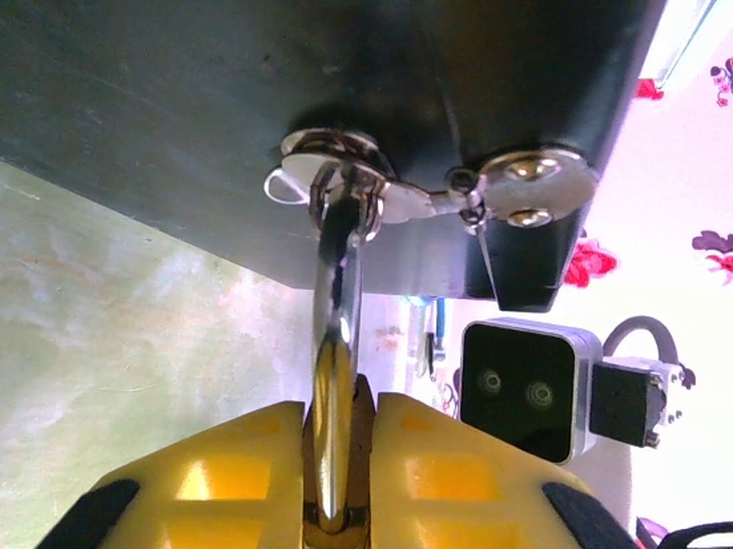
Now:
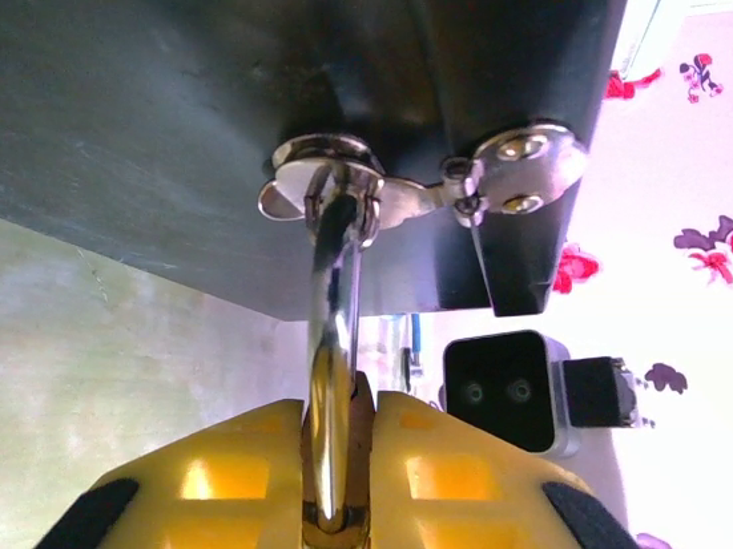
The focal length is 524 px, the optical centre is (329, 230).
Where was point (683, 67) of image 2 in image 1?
[714, 70]
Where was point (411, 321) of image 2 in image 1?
[436, 304]
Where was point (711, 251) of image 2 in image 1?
[728, 254]
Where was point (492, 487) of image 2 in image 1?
on the gripper
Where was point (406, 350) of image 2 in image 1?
[430, 334]
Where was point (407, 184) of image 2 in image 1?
moved
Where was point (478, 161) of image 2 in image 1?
moved
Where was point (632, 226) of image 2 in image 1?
[652, 225]
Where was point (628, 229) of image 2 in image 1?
[648, 228]
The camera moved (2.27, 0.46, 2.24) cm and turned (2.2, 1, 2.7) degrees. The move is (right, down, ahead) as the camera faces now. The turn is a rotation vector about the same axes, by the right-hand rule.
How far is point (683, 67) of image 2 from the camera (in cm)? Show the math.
Same point in image 1: (714, 70)
Lens distortion: small
With the camera's turn undone = (714, 70) rotated by (-2.2, -1, -2.7) degrees = (689, 76)
Parallax in y = 76 - 67 = 9 px, too small to triangulate
Estimated depth: about 67.8 cm
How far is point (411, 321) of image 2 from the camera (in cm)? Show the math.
Same point in image 1: (436, 304)
Lens distortion: small
With the camera's turn undone = (436, 304) rotated by (-2.2, -1, -2.7) degrees = (431, 319)
Parallax in x = 431 - 411 = 20 px
Pixels from centre = 431 - 329 = 102 px
Depth = (focal length * move right - pixels from centre * move ahead) / parallax = (524 * 2.27 - 102 * 2.24) / 20 = (1189.48 - 228.48) / 20 = 961 / 20 = 48.0 cm
